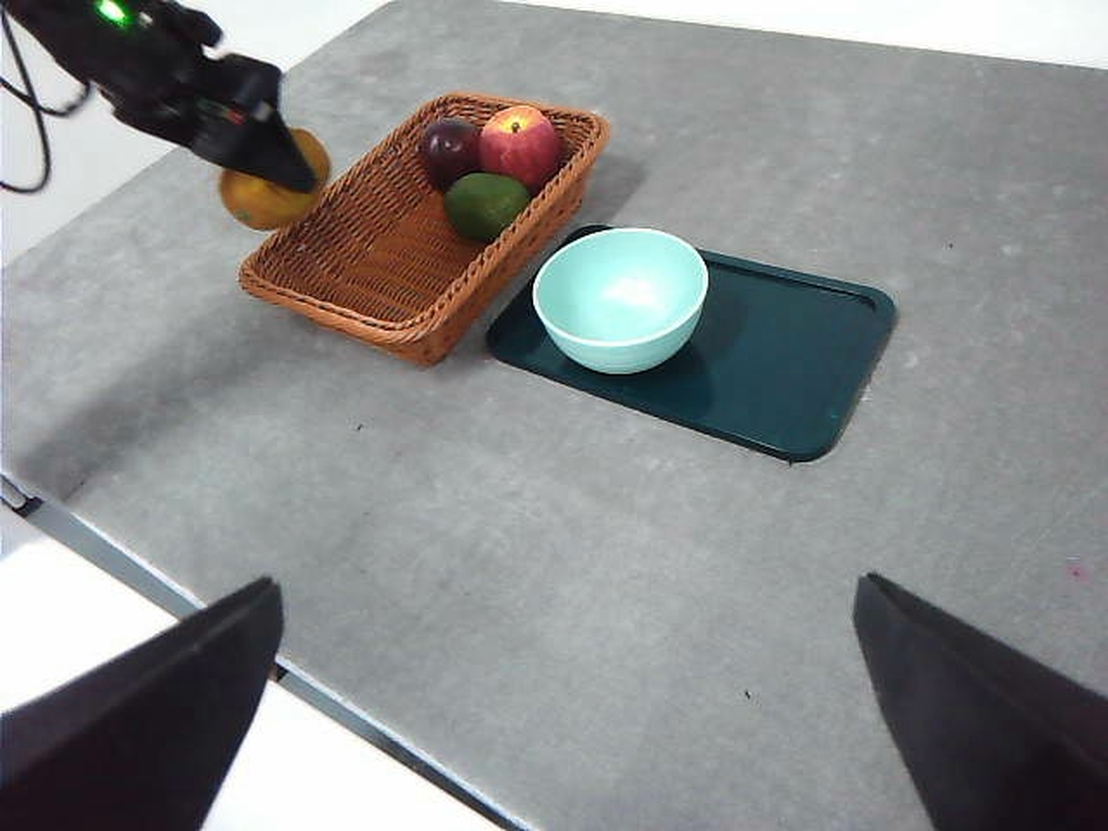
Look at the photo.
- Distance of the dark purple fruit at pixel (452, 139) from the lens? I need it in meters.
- 0.671 m
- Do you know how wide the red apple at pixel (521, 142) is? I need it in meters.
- 0.069 m
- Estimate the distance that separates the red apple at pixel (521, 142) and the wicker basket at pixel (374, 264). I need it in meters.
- 0.162 m
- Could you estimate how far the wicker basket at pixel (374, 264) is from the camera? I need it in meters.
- 0.672 m
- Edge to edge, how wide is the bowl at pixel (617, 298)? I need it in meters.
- 0.116 m
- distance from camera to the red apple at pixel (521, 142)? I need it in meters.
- 0.641 m
